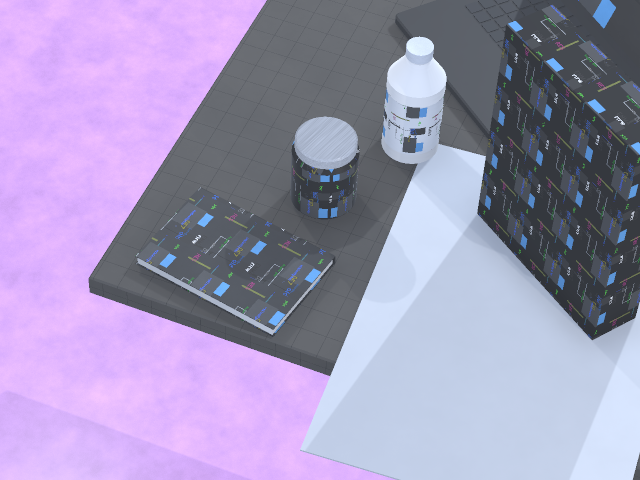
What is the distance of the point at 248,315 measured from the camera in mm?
1881

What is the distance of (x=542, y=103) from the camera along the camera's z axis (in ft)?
5.854

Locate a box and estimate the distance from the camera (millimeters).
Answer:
(567, 169), 1793 millimeters

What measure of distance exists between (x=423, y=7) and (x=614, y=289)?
1.720 ft

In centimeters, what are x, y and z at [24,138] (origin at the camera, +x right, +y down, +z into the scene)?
(-49.1, -16.9, 299.3)

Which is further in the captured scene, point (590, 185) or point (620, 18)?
point (620, 18)

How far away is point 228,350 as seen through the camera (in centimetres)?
272.2

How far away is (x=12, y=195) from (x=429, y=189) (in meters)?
1.084

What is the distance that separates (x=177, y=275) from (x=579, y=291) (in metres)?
0.423

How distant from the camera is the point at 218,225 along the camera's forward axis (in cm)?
196.0

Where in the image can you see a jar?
(324,168)

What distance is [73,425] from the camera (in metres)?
2.623

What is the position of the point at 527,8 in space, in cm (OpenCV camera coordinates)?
(25.4, -28.4, 220.4)

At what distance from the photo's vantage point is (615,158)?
1709 millimetres

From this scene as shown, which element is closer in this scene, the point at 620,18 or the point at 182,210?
the point at 182,210

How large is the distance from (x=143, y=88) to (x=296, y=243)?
119.5 centimetres

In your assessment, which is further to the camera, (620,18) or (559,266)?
(620,18)

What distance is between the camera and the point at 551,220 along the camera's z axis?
1862 millimetres

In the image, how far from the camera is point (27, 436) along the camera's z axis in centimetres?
260.7
